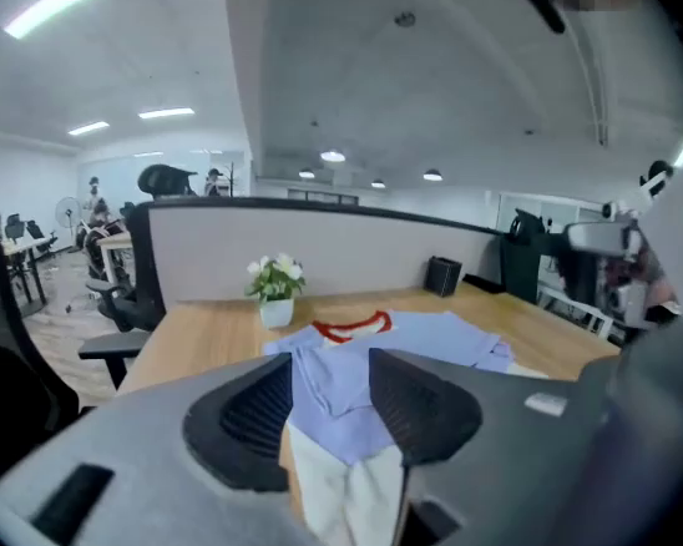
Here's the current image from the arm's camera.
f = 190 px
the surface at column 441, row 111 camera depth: 293 centimeters
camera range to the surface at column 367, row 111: 332 centimeters
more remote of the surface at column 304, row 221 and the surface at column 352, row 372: The surface at column 304, row 221
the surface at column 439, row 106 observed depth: 279 centimeters
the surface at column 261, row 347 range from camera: 31 centimeters
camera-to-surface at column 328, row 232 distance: 49 centimeters
